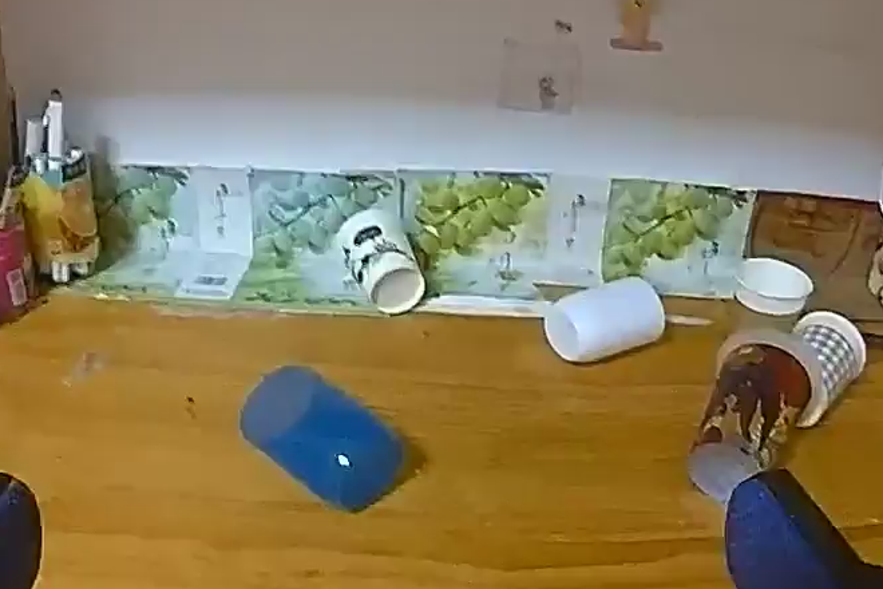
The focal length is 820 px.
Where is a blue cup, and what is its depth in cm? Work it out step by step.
Position in the image: (301, 421)
Endpoints: (257, 385), (388, 489)
Apparent size = √((388 − 257)² + (489 − 385)²) = 167 px
Actual size ≈ 11.7 cm
Depth = focal length × actual size ÷ apparent size = 820 × 11.7 ÷ 167 = 57.4 cm
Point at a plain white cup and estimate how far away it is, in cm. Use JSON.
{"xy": [613, 317], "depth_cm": 67.6}
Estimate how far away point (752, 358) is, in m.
0.56
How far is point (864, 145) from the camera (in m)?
0.75
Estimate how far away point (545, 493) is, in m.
0.55
